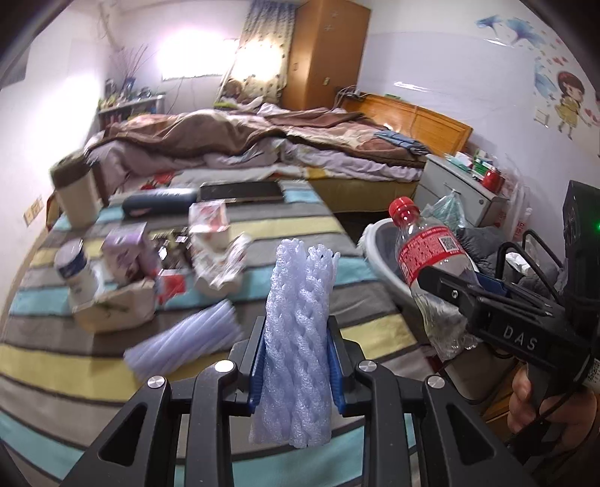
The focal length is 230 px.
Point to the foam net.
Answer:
(300, 337)

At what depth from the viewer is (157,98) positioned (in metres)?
1.587

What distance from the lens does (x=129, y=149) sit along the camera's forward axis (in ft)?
1.844

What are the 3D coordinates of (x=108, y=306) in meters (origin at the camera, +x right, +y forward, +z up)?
(-0.178, 0.161, -0.041)

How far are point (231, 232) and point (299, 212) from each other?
0.413ft

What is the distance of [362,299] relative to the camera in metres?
0.265

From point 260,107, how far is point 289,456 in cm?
268.8

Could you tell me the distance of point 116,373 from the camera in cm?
15.0

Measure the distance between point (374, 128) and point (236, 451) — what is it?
1586 millimetres

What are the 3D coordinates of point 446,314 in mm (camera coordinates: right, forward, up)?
(102, 132, -35)

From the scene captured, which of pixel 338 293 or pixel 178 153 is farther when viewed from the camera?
pixel 178 153

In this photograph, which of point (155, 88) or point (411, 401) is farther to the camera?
point (155, 88)

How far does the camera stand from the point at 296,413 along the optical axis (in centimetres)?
8.1

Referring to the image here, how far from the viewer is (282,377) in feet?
0.286

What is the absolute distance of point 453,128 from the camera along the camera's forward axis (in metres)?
0.985

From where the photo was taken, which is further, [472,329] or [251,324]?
[251,324]

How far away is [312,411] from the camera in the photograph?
0.265 feet

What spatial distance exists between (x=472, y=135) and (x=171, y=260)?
1626mm
